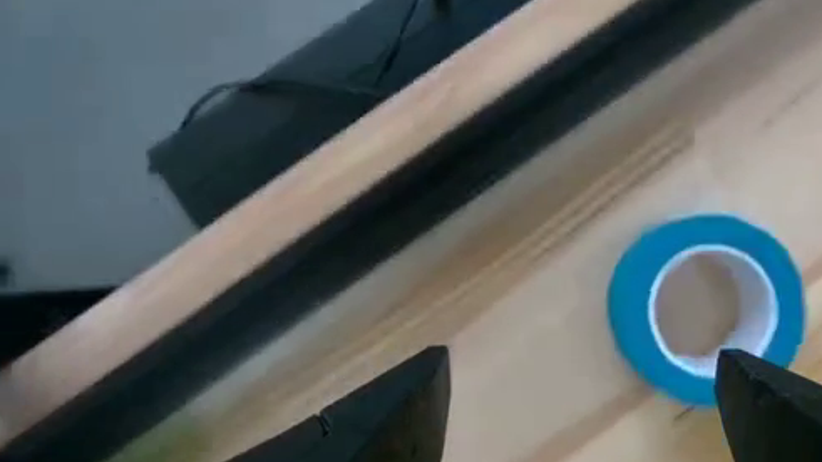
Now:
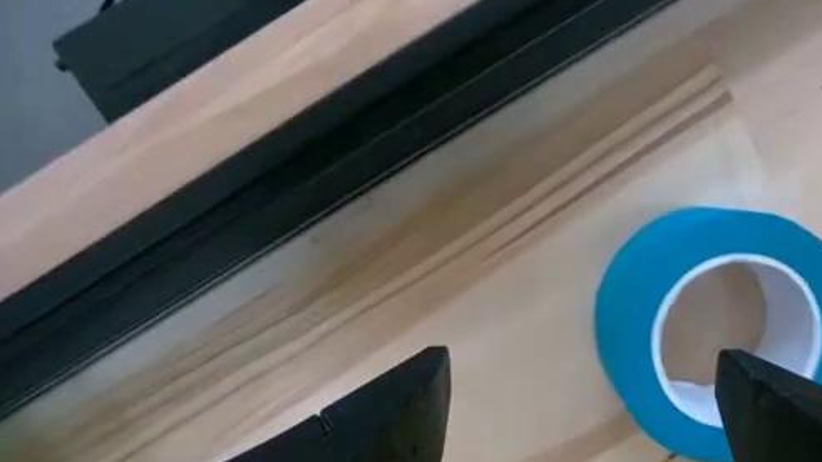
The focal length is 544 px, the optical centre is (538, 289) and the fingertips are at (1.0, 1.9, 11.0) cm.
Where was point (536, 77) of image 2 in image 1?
[543, 143]
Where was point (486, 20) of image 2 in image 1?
[507, 108]
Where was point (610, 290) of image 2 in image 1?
[618, 286]
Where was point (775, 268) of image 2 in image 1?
[736, 256]
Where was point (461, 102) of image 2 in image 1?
[490, 165]
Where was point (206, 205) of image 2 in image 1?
[310, 251]
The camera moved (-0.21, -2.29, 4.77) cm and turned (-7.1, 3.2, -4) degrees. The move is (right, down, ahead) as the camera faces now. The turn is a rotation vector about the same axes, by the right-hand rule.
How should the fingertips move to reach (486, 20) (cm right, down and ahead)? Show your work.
Match in image 1: (507, 108)
Lens distortion: small
Without the rotation = (507, 108) rotated by (7.1, -3.2, 4) degrees = (490, 26)
Shift in y = 26 - 20 = 6 px, too small to triangulate
Depth by eye ≈ 11.6 cm
Right of the camera = (x - centre x) × depth / focal length = (486 - 538) × 11.6 / 544 = -1.1 cm
Down from the camera = (y - centre y) × depth / focal length = (20 - 289) × 11.6 / 544 = -5.7 cm
From the fingertips = (right, down, depth) - fingertips = (-1.1, -5.7, 11.6) - (1.0, 1.9, 11.0) = (-2.1, -7.6, 0.6) cm
Would the fingertips close on that exact spot? no
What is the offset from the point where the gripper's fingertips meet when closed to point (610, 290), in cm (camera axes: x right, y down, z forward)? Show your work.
Match in image 1: (618, 286)
Lens distortion: small
Without the rotation = (618, 286) rotated by (7.1, -3.2, 4) degrees = (590, 223)
Shift in y = 223 - 290 = -67 px
Pixels from centre = 223 - 289 = -66 px
Depth = (focal length × move down - pixels from centre × move ahead) / shift = (544 × (-2.29) - (-66) × 4.77) / (-67) = (-1245.76 - (-314.82)) / (-67) = -930.94 / (-67) = 13.9 cm
Right of the camera = (x - centre x) × depth / focal length = (610 - 538) × 13.9 / 544 = 1.8 cm
Down from the camera = (y - centre y) × depth / focal length = (290 - 289) × 13.9 / 544 = 0.0 cm
From the fingertips = (right, down, depth) - fingertips = (1.8, 0.0, 13.9) - (1.0, 1.9, 11.0) = (0.8, -1.9, 2.9) cm
Would the fingertips close on that exact spot? no
